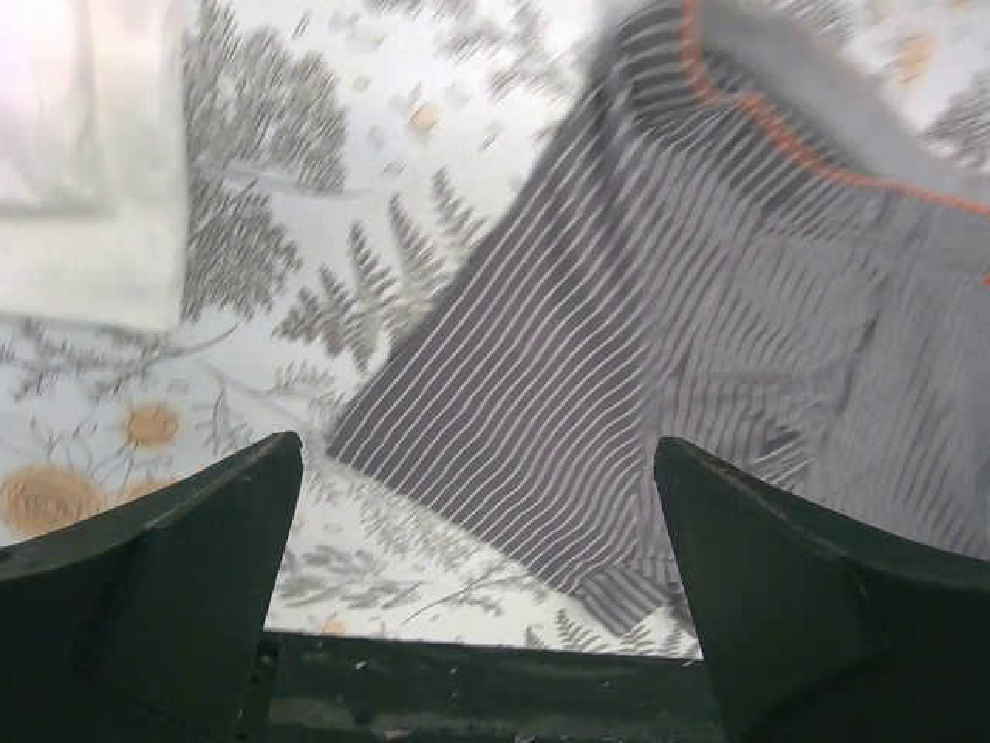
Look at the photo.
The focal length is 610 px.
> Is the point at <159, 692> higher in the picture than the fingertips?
no
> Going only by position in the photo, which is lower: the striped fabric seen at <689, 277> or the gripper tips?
the gripper tips
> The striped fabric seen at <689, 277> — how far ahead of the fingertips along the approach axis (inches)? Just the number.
4.7
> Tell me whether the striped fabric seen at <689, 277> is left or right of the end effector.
right
